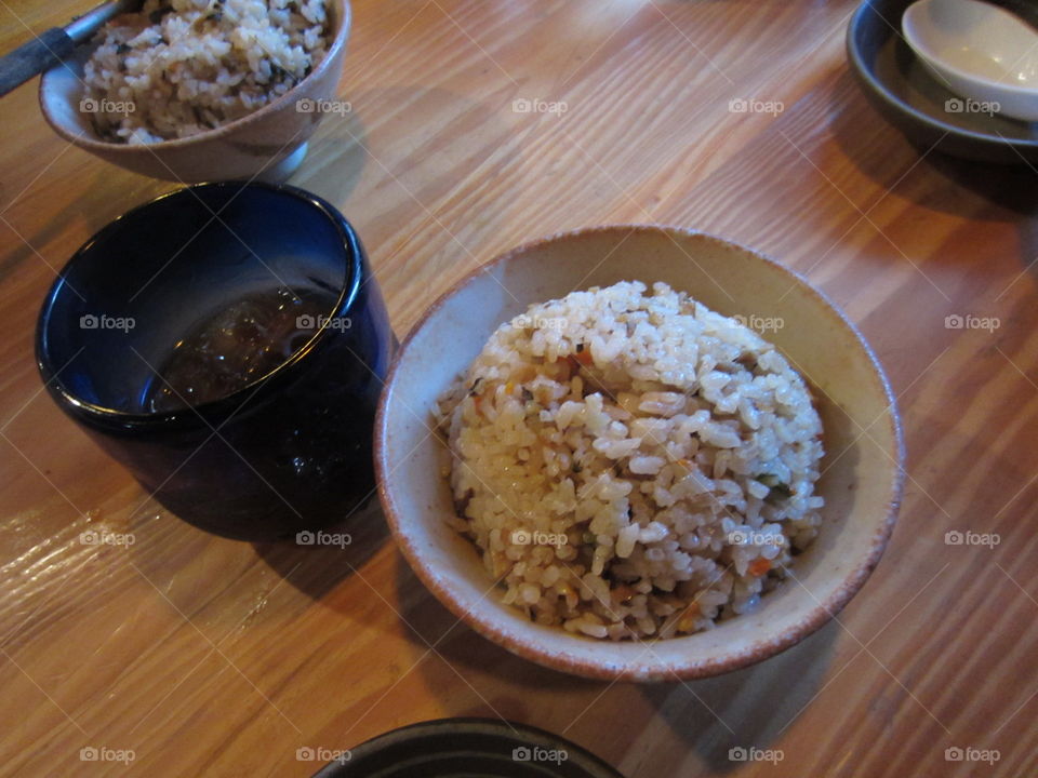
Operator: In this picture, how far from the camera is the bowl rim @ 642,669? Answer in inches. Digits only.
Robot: 8.0
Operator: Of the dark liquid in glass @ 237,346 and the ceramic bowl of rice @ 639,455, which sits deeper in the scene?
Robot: dark liquid in glass
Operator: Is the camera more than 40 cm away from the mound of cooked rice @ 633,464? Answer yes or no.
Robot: no
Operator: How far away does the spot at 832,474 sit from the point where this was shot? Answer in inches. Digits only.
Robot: 9.5
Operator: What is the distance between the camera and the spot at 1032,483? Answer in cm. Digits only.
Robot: 27.4
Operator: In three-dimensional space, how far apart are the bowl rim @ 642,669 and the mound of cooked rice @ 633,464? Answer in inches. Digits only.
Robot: 1.8
